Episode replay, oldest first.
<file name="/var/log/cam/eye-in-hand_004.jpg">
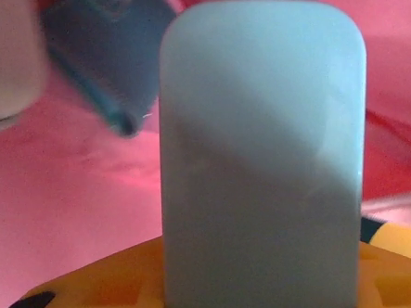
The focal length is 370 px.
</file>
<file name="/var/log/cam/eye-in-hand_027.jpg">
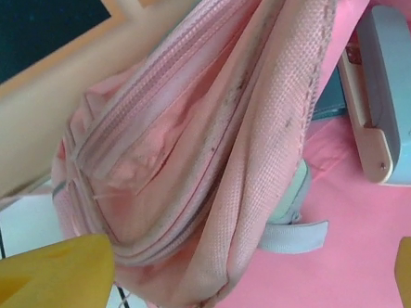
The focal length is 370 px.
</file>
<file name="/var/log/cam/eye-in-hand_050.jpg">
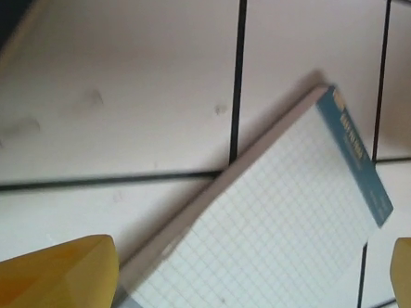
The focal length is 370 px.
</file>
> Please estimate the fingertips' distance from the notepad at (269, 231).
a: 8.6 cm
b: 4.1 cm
a
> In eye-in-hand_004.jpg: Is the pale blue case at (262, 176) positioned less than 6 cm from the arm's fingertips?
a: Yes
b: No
a
